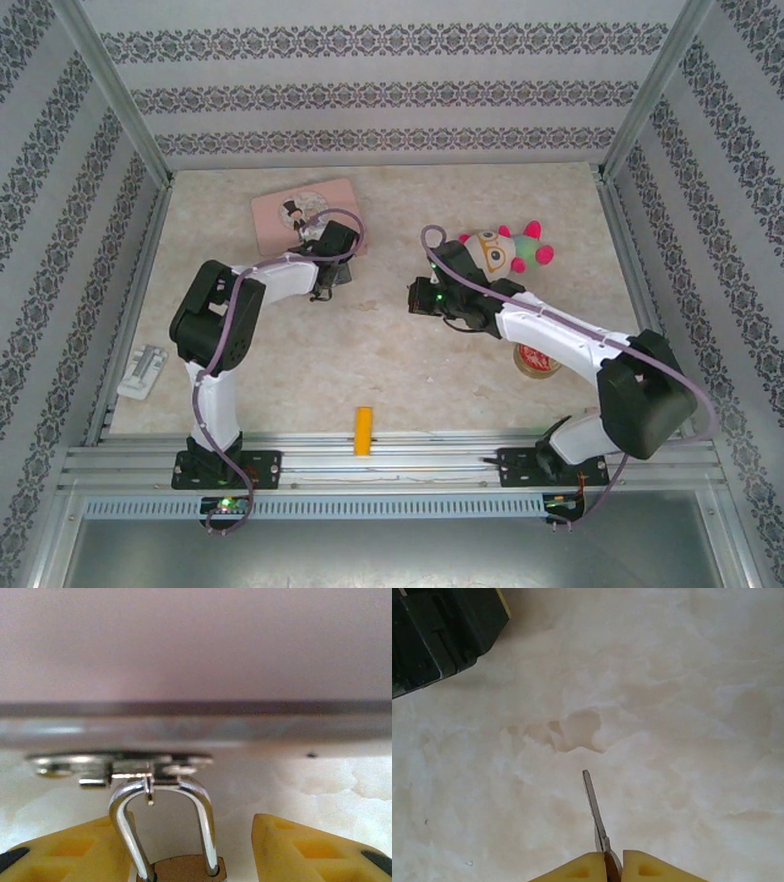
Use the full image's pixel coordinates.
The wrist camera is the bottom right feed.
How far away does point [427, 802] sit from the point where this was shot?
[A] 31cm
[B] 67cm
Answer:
A
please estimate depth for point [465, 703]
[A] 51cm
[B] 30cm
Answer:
B
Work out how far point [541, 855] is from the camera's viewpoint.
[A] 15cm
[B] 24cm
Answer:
B
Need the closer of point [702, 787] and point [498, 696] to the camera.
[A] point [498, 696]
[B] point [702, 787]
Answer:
B
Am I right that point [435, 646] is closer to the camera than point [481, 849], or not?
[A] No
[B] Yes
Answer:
B
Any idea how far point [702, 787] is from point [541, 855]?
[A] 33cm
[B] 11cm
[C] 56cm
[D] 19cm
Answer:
B
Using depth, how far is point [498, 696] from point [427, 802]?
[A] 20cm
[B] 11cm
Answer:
B
